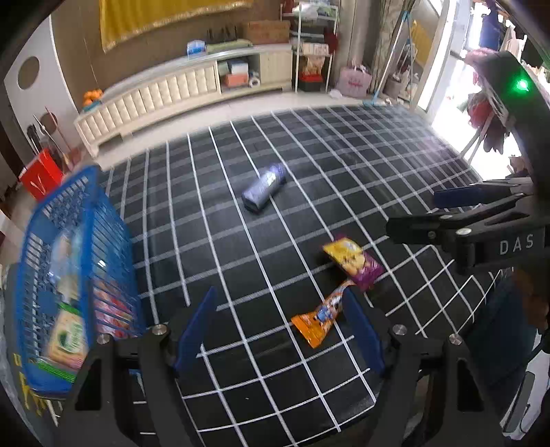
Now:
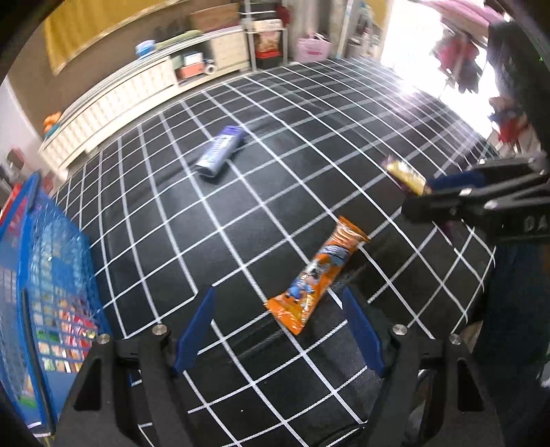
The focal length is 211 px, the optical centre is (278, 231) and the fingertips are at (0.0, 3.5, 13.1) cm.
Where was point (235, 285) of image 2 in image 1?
[263, 302]
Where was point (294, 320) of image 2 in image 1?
[315, 338]
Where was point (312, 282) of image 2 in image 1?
[333, 311]
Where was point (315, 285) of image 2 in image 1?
[335, 313]
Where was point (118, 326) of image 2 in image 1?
[152, 316]
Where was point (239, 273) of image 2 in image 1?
[267, 294]
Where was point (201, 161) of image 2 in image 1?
[248, 193]
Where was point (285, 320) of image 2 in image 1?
[308, 337]
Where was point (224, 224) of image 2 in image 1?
[261, 250]
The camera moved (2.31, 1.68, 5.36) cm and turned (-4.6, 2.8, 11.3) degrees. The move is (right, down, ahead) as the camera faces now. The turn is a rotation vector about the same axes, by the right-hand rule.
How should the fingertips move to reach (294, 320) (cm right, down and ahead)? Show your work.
In image 1: (315, 338)
Lens distortion: too large to triangulate
Depth ≈ 15.1 cm
Right of the camera ≈ 1.2 cm
Down from the camera ≈ 6.8 cm
Offset = (right, down, depth) − fingertips = (1.2, 6.8, 15.1) − (0.0, 3.5, 13.1) = (1.2, 3.3, 2.0) cm
Would closing now pinch that exact spot? no
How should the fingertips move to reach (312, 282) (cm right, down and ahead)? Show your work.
In image 1: (333, 311)
Lens distortion: too large to triangulate
Depth ≈ 16.3 cm
Right of the camera ≈ 2.7 cm
Down from the camera ≈ 4.1 cm
Offset = (right, down, depth) − fingertips = (2.7, 4.1, 16.3) − (0.0, 3.5, 13.1) = (2.7, 0.6, 3.2) cm
Would closing now pinch that exact spot? no
